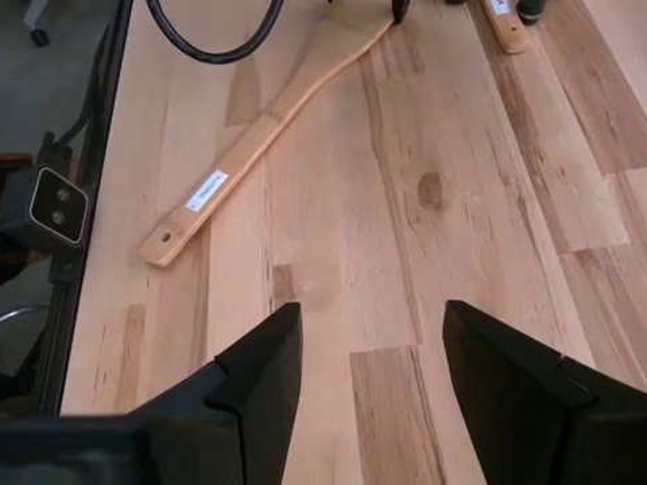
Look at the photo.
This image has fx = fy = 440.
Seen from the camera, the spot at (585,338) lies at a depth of 23.7cm.
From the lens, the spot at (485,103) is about 31.9cm away.
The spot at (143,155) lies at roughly 35.9cm from the camera.
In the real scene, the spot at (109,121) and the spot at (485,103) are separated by 31.3cm, point to point.
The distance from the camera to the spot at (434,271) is 27.1cm.
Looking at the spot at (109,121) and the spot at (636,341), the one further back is the spot at (109,121).
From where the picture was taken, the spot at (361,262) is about 28.3cm away.
